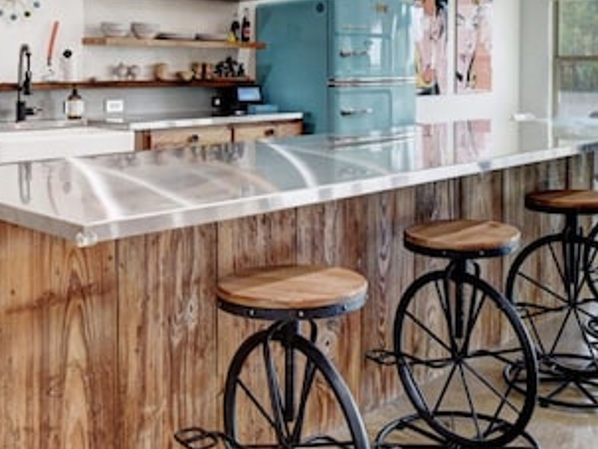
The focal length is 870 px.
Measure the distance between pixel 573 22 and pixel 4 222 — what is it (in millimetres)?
8120

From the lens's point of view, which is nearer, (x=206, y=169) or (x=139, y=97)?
(x=206, y=169)

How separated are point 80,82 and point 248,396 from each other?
331 cm

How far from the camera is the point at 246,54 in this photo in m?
6.29

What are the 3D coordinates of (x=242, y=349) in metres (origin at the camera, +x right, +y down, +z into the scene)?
(-0.13, 0.30, 2.14)

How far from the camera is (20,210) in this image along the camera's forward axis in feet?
6.00

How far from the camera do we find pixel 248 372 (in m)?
2.71

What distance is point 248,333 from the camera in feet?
8.71

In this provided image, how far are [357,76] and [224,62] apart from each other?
0.94 metres

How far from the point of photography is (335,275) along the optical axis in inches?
87.6

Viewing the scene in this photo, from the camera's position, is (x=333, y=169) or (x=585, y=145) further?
(x=585, y=145)

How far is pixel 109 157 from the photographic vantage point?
2882mm

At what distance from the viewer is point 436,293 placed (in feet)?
11.3

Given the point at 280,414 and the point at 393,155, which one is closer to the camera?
the point at 280,414

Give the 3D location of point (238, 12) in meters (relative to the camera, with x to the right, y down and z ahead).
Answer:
(-0.43, -1.53, 6.26)

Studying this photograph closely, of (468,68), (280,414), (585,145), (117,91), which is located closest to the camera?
(280,414)

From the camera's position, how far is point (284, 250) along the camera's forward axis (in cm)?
272

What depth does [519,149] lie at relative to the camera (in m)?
3.09

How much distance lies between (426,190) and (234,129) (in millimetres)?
2401

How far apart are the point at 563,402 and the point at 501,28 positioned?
6.55 meters

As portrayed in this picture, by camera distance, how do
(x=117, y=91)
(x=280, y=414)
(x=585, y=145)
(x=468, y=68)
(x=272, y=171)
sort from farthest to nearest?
1. (x=468, y=68)
2. (x=117, y=91)
3. (x=585, y=145)
4. (x=272, y=171)
5. (x=280, y=414)

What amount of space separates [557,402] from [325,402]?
902 mm

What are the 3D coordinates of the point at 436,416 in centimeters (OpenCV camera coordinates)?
(47, 65, 299)
